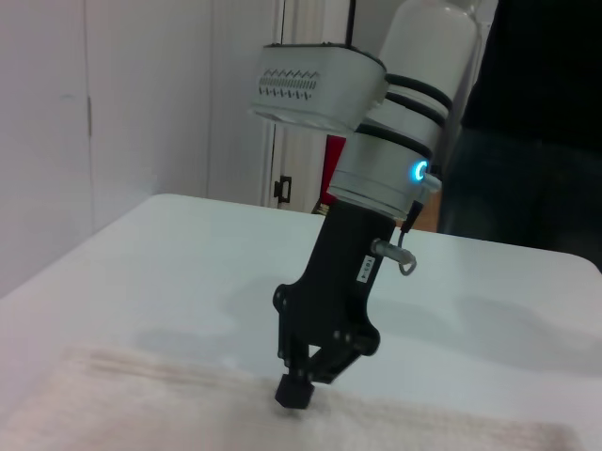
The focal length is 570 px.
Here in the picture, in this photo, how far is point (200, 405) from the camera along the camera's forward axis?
0.402 metres

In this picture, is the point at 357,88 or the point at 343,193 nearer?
the point at 357,88

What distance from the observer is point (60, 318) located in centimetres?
49.2

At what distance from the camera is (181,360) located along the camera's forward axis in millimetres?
449

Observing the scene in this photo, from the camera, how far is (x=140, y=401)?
40.0 centimetres

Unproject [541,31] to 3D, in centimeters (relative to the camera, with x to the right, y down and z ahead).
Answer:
(43.0, -34.4, 101.0)

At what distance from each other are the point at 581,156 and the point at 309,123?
2.914 ft

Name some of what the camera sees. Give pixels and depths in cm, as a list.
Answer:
- cloth (142,405): 39.7 cm

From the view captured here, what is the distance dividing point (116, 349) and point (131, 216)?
30.1cm

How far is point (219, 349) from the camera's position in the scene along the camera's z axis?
1.534 ft

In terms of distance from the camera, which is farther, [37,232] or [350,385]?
[37,232]

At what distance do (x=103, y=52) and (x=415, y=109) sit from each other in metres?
0.414

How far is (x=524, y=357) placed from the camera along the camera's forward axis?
0.505 m

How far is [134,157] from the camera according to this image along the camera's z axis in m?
0.754

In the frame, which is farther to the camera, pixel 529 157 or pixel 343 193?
pixel 529 157

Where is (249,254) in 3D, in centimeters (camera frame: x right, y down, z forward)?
(-5.1, 3.0, 65.3)

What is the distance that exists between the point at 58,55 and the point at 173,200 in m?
0.281

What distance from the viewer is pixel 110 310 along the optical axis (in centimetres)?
51.2
